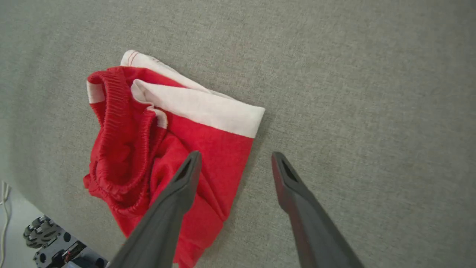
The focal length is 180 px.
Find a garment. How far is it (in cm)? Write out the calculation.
Position in the image: (166, 118)
Opposite edges: (120, 228), (189, 79)
Apparent size = sqrt((189 - 120)^2 + (228 - 79)^2) = 164 px
Actual size: about 15.1 cm
Depth = focal length * actual size / apparent size = 180 * 15.1 / 164 = 16.6 cm
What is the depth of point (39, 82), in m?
0.236
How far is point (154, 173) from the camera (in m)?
0.146
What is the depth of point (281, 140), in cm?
16.6
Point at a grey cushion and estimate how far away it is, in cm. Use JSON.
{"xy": [356, 68], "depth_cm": 16.5}
